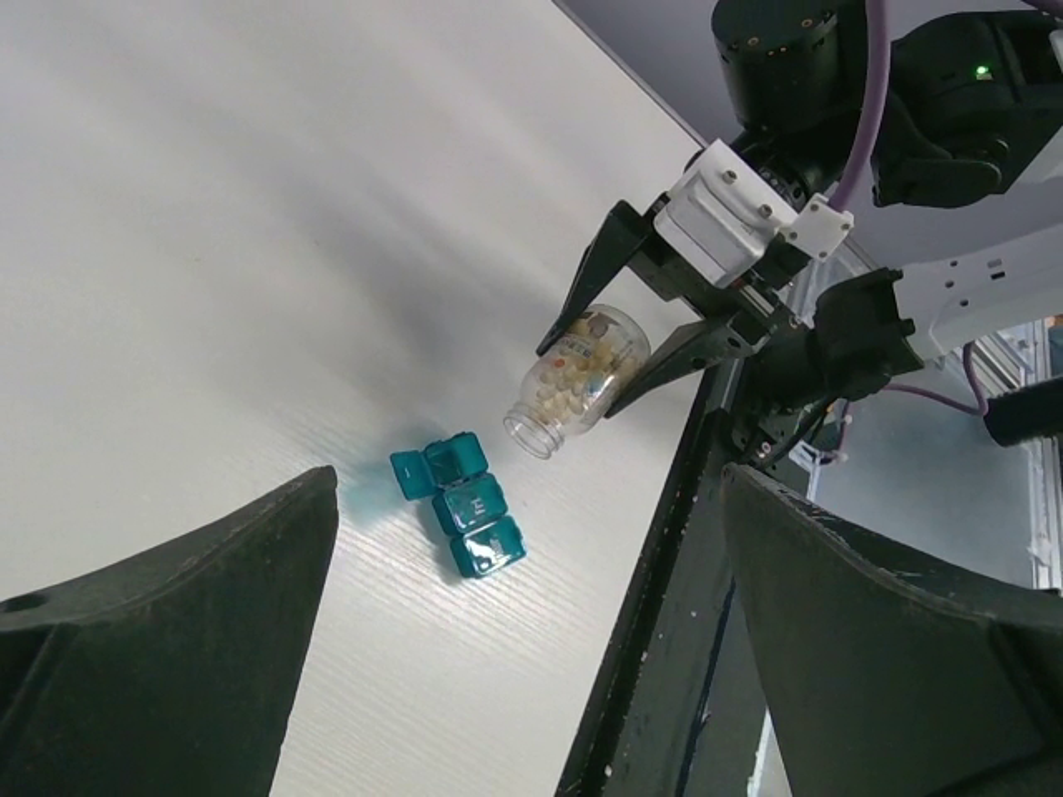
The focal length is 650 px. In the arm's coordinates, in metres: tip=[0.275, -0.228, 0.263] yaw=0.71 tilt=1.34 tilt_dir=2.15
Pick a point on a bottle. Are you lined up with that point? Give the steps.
Bottle: at (573, 382)
Where the gripper would land if it went straight down: (303, 604)
Error right in the picture ~ 0.111 m
Error up in the picture ~ 0.115 m
Picture right, in the arm's axes = (cos(yaw), sin(yaw)) = (cos(0.71), sin(0.71)) = (0.758, 0.652)
Picture up, in the arm's axes = (-sin(yaw), cos(yaw)) = (-0.652, 0.758)
Move = error right * picture right + error up * picture up = 0.111 * (0.758, 0.652) + 0.115 * (-0.652, 0.758) = (0.009, 0.160) m
Goal = tip + move = (0.275, -0.228) + (0.009, 0.160) = (0.284, -0.068) m
Length of the move = sqrt(0.009**2 + 0.160**2) = 0.160 m
Lined up (within 0.02 m)? 0.160 >= 0.02, so no
